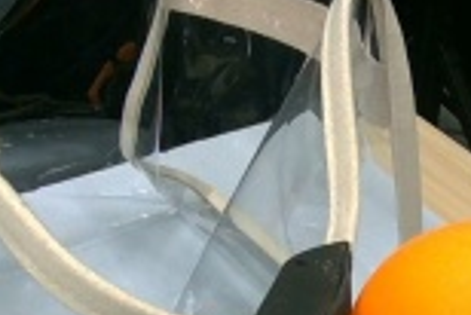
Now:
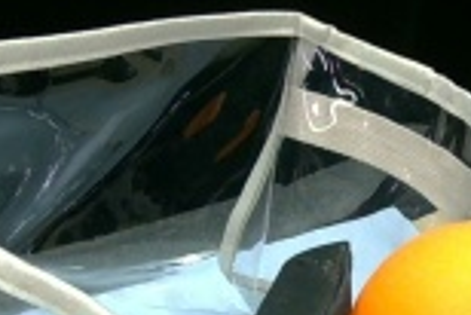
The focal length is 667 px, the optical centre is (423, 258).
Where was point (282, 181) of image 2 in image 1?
[171, 54]
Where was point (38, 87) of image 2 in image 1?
out of view
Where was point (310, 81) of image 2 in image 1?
out of view
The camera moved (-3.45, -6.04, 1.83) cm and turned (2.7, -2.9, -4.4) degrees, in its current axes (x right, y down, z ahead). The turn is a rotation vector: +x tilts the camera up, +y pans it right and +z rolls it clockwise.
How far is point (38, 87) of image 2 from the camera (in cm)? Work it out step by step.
Same point in image 1: out of view, so can't triangulate
Depth ~ 24.8 cm
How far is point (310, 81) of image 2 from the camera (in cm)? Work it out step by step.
Same point in image 1: out of view, so can't triangulate
Depth ~ 32.9 cm
